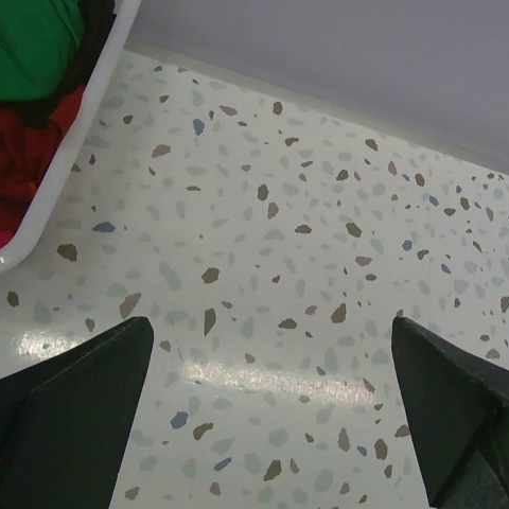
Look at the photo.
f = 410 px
the green cloth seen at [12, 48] lateral offset from jaws	left: 19.2 cm
